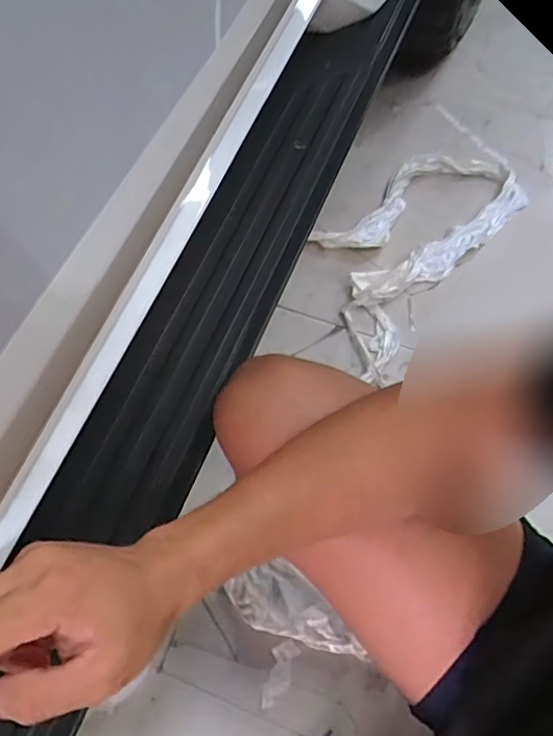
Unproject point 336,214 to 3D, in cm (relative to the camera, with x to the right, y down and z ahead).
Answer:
(12.5, -32.1, 122.8)

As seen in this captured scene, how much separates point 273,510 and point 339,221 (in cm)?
96.6

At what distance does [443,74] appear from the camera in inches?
47.85

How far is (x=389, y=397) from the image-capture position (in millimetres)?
447

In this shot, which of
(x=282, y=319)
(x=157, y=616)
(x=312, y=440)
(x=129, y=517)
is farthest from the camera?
(x=282, y=319)

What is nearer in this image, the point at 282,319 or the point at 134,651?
the point at 134,651

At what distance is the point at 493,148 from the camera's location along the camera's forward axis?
116.0cm

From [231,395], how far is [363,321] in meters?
0.544

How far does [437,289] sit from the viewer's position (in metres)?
1.054

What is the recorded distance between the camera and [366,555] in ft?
1.534

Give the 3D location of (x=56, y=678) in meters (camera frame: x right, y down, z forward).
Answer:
(-0.108, 0.153, 0.290)

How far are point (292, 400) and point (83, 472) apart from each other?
21.3 cm

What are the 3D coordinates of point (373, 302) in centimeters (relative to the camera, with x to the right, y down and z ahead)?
(16.7, -11.3, 101.6)

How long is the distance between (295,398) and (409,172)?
764mm

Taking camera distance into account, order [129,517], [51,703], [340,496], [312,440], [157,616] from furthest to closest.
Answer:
[129,517]
[312,440]
[340,496]
[157,616]
[51,703]

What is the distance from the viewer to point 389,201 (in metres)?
1.093

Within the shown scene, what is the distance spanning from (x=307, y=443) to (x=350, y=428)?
0.032 m

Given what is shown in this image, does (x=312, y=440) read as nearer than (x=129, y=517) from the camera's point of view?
Yes

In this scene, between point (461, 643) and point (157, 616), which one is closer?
point (157, 616)

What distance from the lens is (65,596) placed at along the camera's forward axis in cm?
29.0

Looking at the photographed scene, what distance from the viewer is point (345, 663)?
827 mm

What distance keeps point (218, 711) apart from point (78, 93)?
2.543 feet

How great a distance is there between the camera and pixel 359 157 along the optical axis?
117.8 cm
